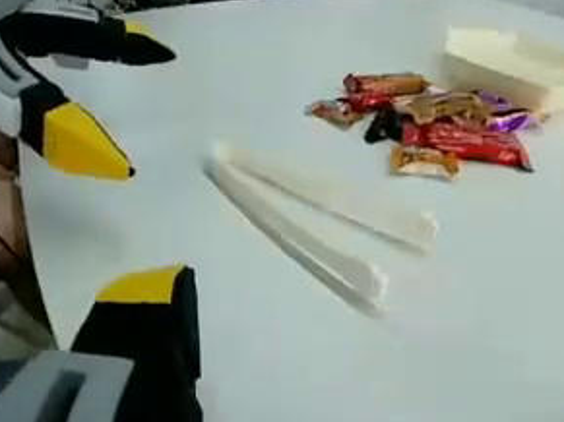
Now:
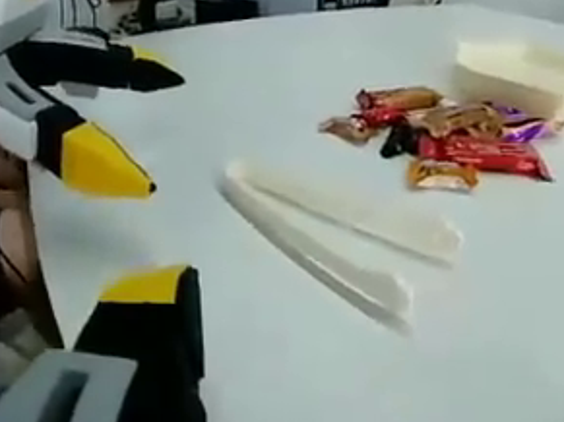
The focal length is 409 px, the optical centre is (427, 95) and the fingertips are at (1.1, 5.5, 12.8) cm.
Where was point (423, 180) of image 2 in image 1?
[404, 167]
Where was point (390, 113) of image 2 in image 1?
[376, 98]
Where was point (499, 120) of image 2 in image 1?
[484, 110]
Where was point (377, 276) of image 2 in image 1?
[357, 263]
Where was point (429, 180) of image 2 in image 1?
[410, 167]
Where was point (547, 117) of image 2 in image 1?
[532, 108]
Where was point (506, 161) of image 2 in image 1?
[488, 151]
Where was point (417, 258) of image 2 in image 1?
[395, 245]
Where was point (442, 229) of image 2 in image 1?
[419, 217]
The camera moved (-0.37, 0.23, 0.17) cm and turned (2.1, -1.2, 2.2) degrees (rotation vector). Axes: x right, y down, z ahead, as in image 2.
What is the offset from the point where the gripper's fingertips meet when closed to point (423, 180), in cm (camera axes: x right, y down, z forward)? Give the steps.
In image 1: (404, 167)
Lens distortion: small
Corrected for the turn = (404, 167) rotated by (-2.1, 1.2, -2.2) degrees = (416, 183)
Shift in x = 416 - 423 = -7 px, too small to triangulate
Depth by eye ~ 24.6 cm
Right of the camera = (x - centre x) * depth / focal length = (423 - 427) * 24.6 / 409 = -0.2 cm
Down from the camera = (y - centre y) * depth / focal length = (180 - 95) * 24.6 / 409 = 5.1 cm
Offset = (right, down, depth) - fingertips = (-0.2, 5.1, 24.6) - (1.1, 5.5, 12.8) = (-1.3, -0.4, 11.8) cm
If I closed now, would that point be between the fingertips? no
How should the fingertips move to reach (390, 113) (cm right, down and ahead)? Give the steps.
In image 1: (376, 98)
Lens distortion: small
Corrected for the turn = (376, 98) rotated by (-2.1, 1.2, -2.2) degrees = (385, 115)
Shift in x = 385 - 390 = -5 px, too small to triangulate
Depth by eye ~ 32.5 cm
Right of the camera = (x - centre x) * depth / focal length = (390 - 427) * 32.5 / 409 = -2.9 cm
Down from the camera = (y - centre y) * depth / focal length = (113 - 95) * 32.5 / 409 = 1.4 cm
Offset = (right, down, depth) - fingertips = (-2.9, 1.4, 32.5) - (1.1, 5.5, 12.8) = (-4.0, -4.1, 19.7) cm
If I closed now, would that point be between the fingertips? no
